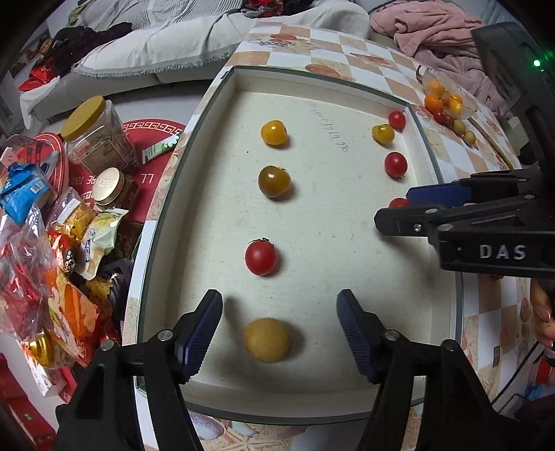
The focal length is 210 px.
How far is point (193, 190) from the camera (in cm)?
15.1
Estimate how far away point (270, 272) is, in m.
0.139
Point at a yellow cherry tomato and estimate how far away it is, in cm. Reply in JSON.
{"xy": [274, 132], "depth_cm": 15.9}
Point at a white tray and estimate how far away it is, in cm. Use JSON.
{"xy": [322, 232], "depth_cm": 15.1}
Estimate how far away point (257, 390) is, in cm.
11.3
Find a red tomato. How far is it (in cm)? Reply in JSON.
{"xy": [261, 254], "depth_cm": 12.4}
